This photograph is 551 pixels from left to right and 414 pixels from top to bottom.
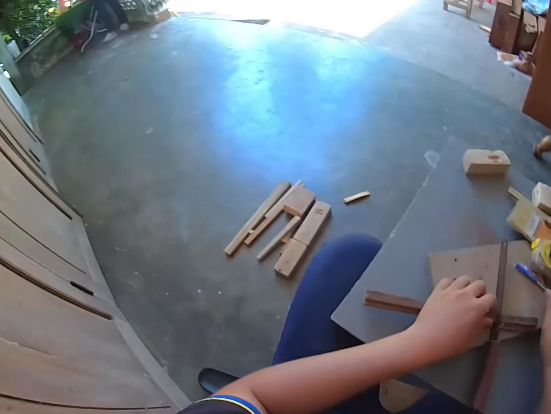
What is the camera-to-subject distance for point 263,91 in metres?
1.509

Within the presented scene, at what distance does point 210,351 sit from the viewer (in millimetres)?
854

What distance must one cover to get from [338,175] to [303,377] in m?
0.918

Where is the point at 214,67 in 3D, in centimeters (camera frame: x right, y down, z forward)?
(-41.5, -90.9, 175.4)

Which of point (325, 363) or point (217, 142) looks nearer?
point (325, 363)

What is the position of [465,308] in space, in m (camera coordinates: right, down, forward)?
(0.224, 0.123, 0.283)

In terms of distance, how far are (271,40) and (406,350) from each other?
2.180m

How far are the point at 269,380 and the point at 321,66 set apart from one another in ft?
5.536

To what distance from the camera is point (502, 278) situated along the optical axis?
33.7cm

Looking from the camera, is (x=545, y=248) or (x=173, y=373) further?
(x=173, y=373)

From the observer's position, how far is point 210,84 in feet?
5.364

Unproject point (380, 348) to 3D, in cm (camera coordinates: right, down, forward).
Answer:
(11.9, 16.5, 29.7)

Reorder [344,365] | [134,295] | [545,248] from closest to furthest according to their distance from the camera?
[344,365], [545,248], [134,295]

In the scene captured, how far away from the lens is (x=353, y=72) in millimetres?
1530

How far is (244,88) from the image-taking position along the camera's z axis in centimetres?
155.4

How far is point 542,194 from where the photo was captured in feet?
1.283

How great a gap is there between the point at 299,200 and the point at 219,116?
0.689 m

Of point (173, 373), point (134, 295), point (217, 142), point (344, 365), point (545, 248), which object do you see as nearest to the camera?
point (344, 365)

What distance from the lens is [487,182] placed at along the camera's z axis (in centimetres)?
46.5

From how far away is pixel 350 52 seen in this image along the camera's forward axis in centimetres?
170.9

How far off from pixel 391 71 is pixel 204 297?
1563mm

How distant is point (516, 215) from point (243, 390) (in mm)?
516
